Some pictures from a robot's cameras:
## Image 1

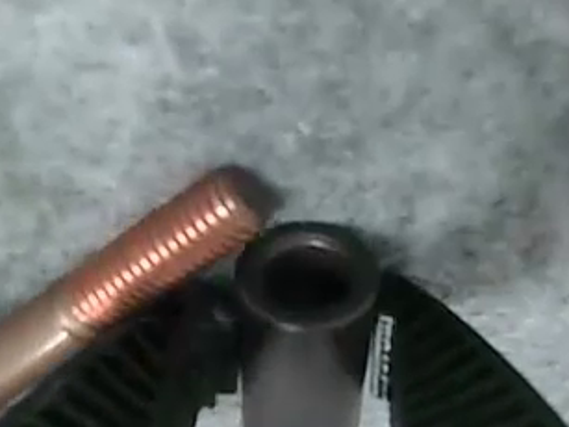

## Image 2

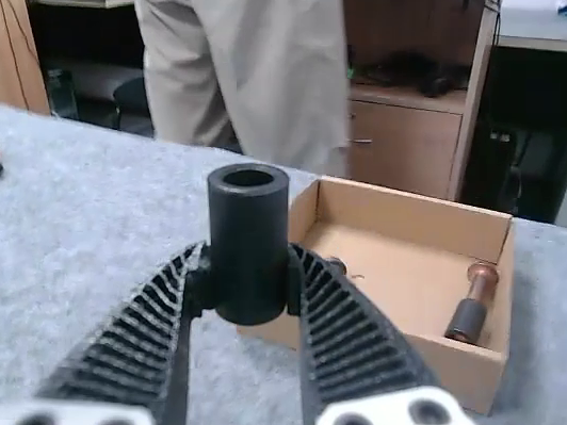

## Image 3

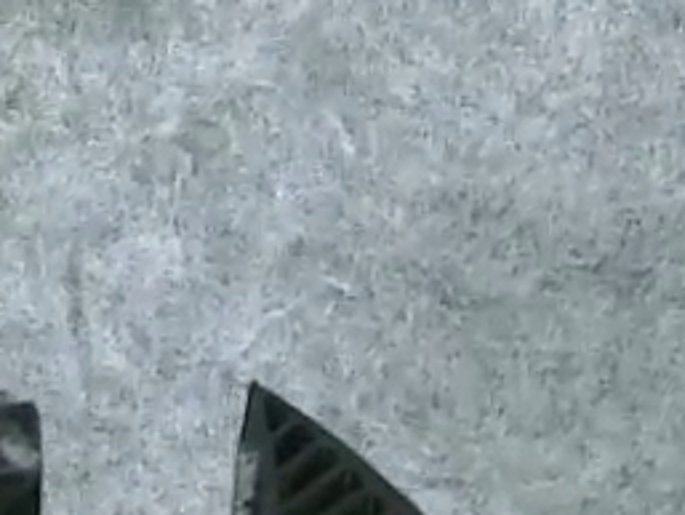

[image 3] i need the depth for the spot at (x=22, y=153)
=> 22.1 cm
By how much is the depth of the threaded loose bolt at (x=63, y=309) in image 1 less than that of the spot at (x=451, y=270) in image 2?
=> 24.8 cm
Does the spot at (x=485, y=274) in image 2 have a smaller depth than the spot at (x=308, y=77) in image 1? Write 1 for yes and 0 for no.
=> 0
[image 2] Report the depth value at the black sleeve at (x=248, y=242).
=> 11.5 cm
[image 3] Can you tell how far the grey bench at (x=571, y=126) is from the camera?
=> 24.2 cm
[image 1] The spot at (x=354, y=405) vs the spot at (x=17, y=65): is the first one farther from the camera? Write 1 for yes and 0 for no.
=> 1
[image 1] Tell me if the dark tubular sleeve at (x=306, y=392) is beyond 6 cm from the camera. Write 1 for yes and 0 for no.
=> 1
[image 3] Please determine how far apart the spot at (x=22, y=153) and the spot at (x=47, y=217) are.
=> 1.3 cm
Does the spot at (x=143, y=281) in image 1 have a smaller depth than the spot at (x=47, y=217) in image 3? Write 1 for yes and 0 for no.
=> 1
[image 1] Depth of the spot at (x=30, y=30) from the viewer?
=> 8.5 cm
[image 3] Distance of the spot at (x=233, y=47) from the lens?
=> 23.0 cm
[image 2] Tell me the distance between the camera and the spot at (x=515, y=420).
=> 25.3 cm
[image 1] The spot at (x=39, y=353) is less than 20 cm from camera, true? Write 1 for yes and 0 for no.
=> 1
